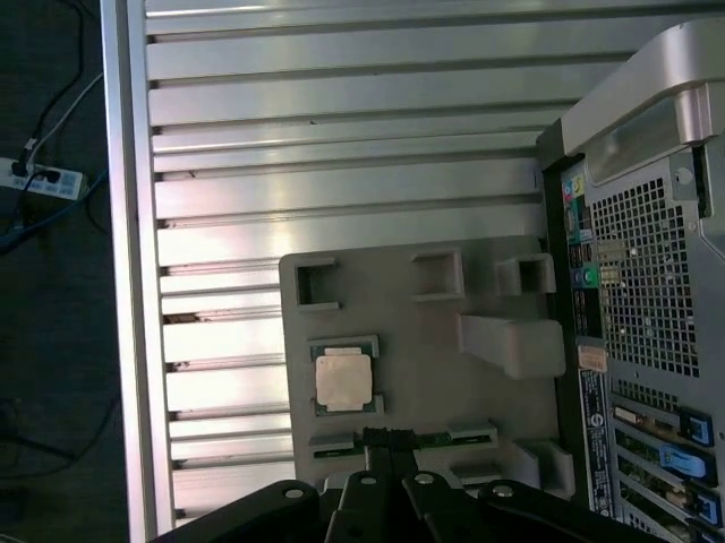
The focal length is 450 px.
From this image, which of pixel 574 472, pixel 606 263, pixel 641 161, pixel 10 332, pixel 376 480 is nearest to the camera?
pixel 376 480

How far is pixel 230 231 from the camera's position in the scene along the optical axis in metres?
0.373

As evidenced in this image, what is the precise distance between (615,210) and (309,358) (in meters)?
0.243

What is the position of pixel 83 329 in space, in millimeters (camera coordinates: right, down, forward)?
(-740, 140, 1177)

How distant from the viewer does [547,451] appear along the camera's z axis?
13.93 inches

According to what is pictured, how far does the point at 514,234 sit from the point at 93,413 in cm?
122.1

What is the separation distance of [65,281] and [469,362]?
3.923 ft

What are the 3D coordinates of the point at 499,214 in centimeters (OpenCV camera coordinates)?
(11.6, -5.3, 37.9)

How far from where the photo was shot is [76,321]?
3.862 ft

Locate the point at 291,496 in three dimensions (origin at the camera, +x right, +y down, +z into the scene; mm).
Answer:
(-17, 52, 105)

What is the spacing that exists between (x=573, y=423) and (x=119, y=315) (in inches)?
15.01

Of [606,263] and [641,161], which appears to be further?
[606,263]

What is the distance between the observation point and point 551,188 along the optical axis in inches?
14.32

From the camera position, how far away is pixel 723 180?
0.225 m

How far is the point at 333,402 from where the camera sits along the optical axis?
34.9 centimetres

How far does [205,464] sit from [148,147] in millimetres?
268

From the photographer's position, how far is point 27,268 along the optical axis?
1175mm

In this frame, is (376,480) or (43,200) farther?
(43,200)

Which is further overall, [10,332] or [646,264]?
[10,332]

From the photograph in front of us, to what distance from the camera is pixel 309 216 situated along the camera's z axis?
0.376m

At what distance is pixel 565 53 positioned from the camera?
0.386m

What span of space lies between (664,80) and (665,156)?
0.137 feet

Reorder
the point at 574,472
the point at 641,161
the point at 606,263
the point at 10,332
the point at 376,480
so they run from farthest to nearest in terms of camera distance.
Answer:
1. the point at 10,332
2. the point at 574,472
3. the point at 606,263
4. the point at 641,161
5. the point at 376,480
